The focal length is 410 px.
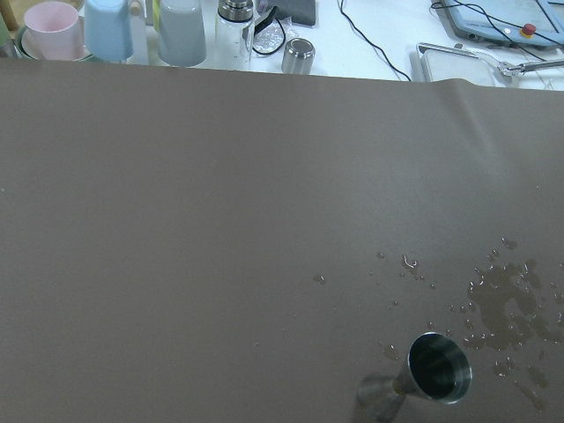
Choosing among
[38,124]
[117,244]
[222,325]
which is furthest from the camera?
[38,124]

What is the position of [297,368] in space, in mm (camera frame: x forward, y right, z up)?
(373, 14, -141)

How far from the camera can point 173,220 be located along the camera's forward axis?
43.6 cm

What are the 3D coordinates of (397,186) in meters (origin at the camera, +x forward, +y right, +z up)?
(0.521, 0.145, 0.035)

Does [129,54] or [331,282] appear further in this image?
[129,54]

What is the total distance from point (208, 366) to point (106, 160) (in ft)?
0.843

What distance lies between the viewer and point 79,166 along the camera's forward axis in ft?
1.485

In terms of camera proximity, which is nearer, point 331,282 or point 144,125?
point 331,282

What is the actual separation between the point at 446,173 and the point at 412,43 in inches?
19.34

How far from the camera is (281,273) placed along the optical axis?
1.391ft

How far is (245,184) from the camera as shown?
480mm

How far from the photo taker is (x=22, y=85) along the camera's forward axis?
50.4cm

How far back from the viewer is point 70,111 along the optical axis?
49.4 cm

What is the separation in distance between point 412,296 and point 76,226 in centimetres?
35.5

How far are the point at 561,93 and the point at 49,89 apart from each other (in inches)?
31.59

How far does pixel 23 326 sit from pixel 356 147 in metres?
0.419

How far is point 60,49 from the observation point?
0.611 meters

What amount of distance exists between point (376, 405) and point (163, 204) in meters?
0.291

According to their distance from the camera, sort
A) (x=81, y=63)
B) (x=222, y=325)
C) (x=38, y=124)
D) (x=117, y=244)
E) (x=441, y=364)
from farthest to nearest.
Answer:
(x=81, y=63) → (x=38, y=124) → (x=117, y=244) → (x=222, y=325) → (x=441, y=364)

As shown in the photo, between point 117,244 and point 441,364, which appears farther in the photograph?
point 117,244

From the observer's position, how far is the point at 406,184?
1.721 feet

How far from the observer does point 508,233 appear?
1.672ft

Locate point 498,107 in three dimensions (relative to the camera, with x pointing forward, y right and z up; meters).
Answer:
(0.653, 0.344, 0.169)
